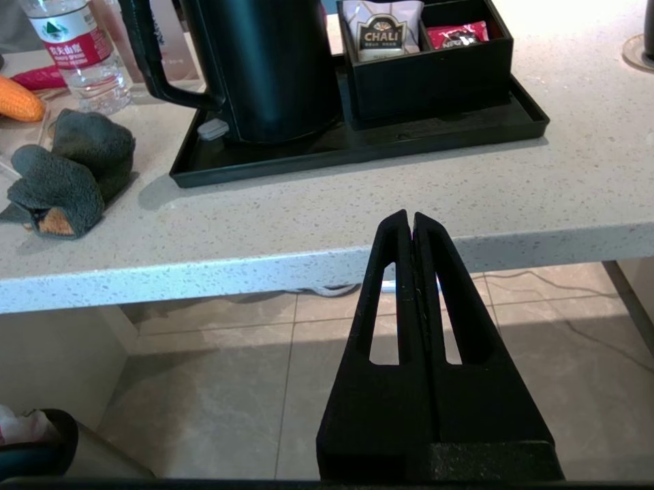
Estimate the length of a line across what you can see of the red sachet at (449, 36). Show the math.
Physical size ≈ 6.3 cm
Edges: (430, 39), (486, 31)
Apparent size = √((486 - 430)² + (39 - 31)²) = 57 px
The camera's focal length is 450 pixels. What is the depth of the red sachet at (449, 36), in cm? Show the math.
Distance from the camera = focal length · physical size / apparent size = 450 · 6.3 / 57 = 49.7 cm
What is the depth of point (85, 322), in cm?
124.0
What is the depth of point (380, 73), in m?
0.453
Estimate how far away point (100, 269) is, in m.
0.363
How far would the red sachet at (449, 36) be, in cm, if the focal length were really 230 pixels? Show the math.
Distance from the camera = focal length · physical size / apparent size = 230 · 6.3 / 57 = 25.4 cm
